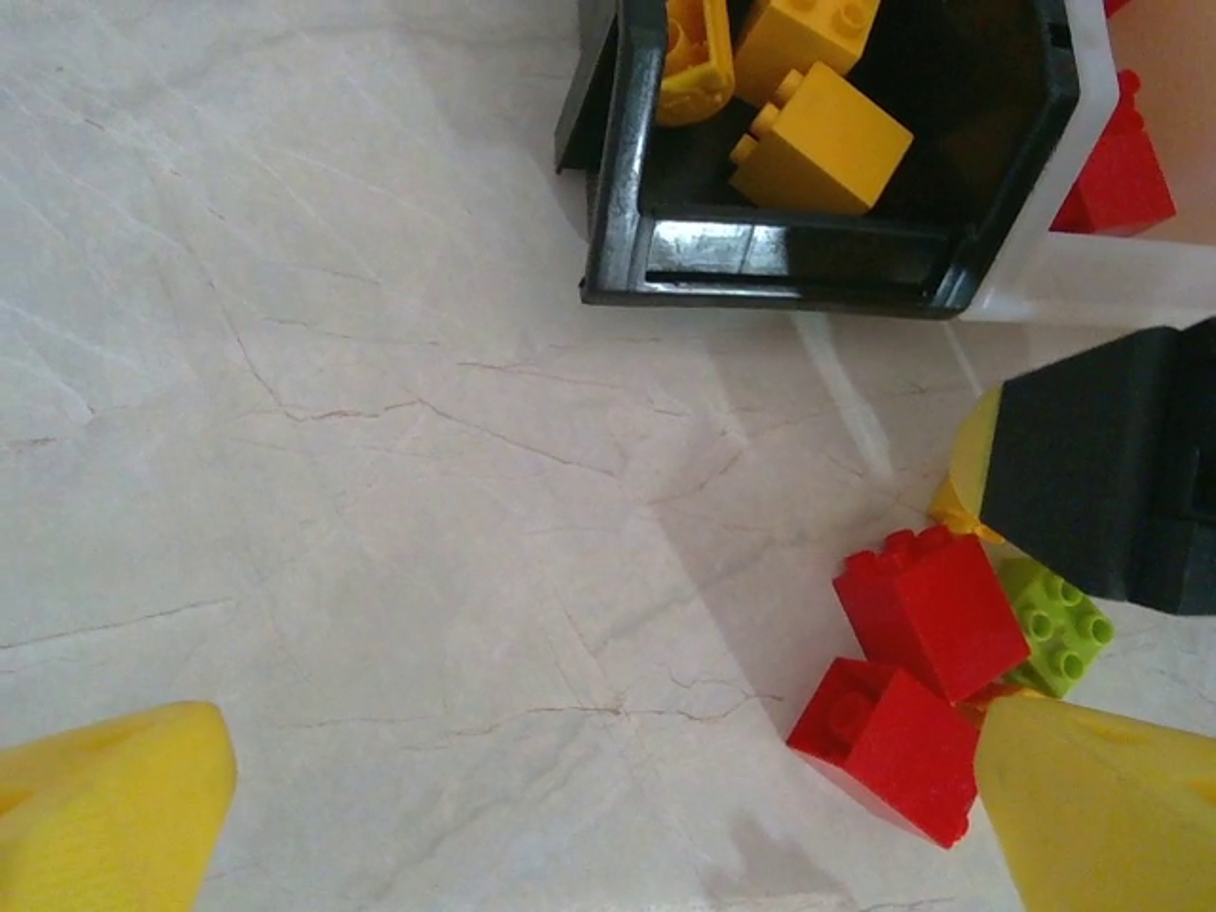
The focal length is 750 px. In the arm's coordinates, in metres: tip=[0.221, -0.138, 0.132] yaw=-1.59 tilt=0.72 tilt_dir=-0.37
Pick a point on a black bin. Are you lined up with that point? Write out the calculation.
Black bin: at (977, 75)
Where the gripper would land if lowered straight down: (479, 677)
Gap right in the image ≈ 0.126 m
Gap up in the image ≈ 0.162 m
Image right, in the arm's axes = (cos(yaw), sin(yaw)) = (cos(-1.59), sin(-1.59)) = (-0.019, -1.000)
Image up, in the arm's axes = (-sin(yaw), cos(yaw)) = (1.000, -0.019)
Move = gap right × image right + gap up × image up = 0.126 × (-0.019, -1.000) + 0.162 × (1.000, -0.019) = (0.160, -0.129) m
New position = tip + move = (0.221, -0.138) + (0.160, -0.129) = (0.381, -0.267) m
Distance to move = √(0.160² + (-0.129)²) = 0.206 m
Lined up (within 0.02 m)? 0.206 ≥ 0.02, so no
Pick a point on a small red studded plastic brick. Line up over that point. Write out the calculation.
Small red studded plastic brick: at (926, 607)
Where the gripper would land if lowered straight down: (479, 677)
Gap right in the image ≈ 0.118 m
Gap up in the image ≈ 0.017 m
Image right, in the arm's axes = (cos(yaw), sin(yaw)) = (cos(-1.59), sin(-1.59)) = (-0.019, -1.000)
Image up, in the arm's axes = (-sin(yaw), cos(yaw)) = (1.000, -0.019)
Move = gap right × image right + gap up × image up = 0.118 × (-0.019, -1.000) + 0.017 × (1.000, -0.019) = (0.015, -0.118) m
New position = tip + move = (0.221, -0.138) + (0.015, -0.118) = (0.236, -0.256) m
Distance to move = √(0.015² + (-0.118)²) = 0.119 m
Lined up before the move (within 0.02 m)? 0.119 ≥ 0.02, so no
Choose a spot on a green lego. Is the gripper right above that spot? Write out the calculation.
Green lego: at (1066, 627)
Where the gripper would land if lowered straight down: (479, 677)
Gap right in the image ≈ 0.178 m
Gap up in the image ≈ 0.010 m
Image right, in the arm's axes = (cos(yaw), sin(yaw)) = (cos(-1.59), sin(-1.59)) = (-0.019, -1.000)
Image up, in the arm's axes = (-sin(yaw), cos(yaw)) = (1.000, -0.019)
Move = gap right × image right + gap up × image up = 0.178 × (-0.019, -1.000) + 0.010 × (1.000, -0.019) = (0.007, -0.178) m
New position = tip + move = (0.221, -0.138) + (0.007, -0.178) = (0.228, -0.316) m
Distance to move = √(0.007² + (-0.178)²) = 0.178 m
Lined up (within 0.02 m)? 0.178 ≥ 0.02, so no
